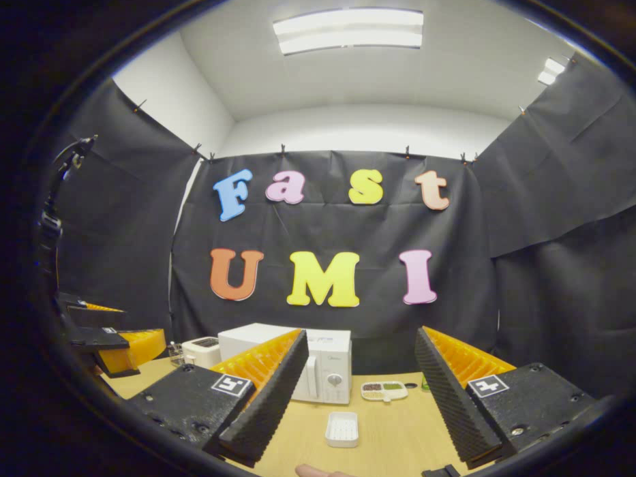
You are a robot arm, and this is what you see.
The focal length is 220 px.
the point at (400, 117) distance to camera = 1.59 m
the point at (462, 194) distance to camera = 1.03 m
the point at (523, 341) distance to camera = 0.52 m
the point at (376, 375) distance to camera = 0.84 m
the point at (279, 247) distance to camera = 1.15 m
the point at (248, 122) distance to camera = 1.92 m
